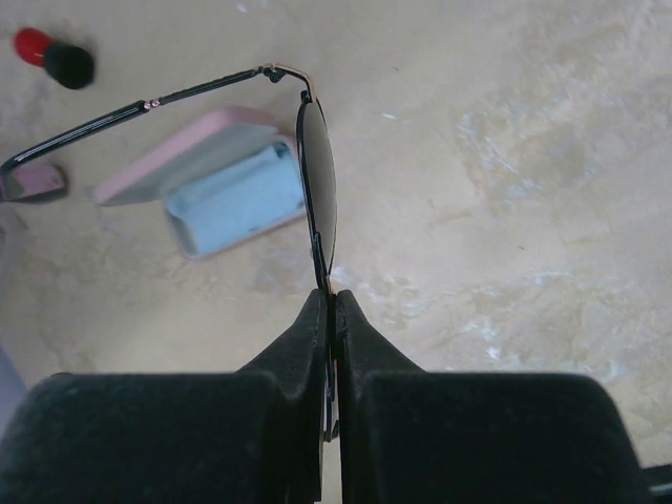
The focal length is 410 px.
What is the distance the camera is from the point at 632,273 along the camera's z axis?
0.899 ft

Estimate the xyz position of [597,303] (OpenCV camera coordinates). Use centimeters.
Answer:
(17.9, 3.3, 28.7)

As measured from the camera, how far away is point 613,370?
293 millimetres

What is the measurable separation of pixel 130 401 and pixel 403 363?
60 millimetres

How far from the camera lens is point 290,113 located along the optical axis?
1.125 feet

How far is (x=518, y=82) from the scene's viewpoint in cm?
27.3

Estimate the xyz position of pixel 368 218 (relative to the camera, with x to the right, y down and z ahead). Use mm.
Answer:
(21, -32, 339)

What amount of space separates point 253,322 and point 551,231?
0.28m

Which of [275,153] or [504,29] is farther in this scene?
[275,153]

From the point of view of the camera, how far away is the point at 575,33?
254 mm

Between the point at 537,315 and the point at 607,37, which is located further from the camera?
the point at 537,315

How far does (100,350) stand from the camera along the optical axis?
0.53m

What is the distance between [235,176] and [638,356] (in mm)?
341

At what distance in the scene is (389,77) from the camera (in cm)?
30.4

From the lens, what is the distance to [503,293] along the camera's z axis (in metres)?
0.31

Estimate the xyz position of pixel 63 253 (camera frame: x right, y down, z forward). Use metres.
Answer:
(-0.350, -0.005, 0.510)

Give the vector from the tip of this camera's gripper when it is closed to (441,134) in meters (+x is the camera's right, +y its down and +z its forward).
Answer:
(0.073, -0.105, 0.151)

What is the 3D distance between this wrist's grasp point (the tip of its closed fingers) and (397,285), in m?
0.20

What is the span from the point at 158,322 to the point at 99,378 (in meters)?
0.48

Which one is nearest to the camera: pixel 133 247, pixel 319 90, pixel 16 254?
pixel 319 90

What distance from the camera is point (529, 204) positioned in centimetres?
28.8

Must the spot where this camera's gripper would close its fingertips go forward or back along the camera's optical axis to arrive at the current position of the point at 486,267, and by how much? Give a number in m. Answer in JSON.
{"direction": "forward", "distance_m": 0.161}

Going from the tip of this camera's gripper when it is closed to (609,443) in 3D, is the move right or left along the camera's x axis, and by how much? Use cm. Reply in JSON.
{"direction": "right", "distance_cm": 2.1}

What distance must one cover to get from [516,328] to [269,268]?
0.22 m

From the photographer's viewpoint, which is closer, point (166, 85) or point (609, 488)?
point (609, 488)

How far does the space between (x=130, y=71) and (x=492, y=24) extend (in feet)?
1.09

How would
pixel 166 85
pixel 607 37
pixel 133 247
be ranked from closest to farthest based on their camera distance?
1. pixel 607 37
2. pixel 166 85
3. pixel 133 247
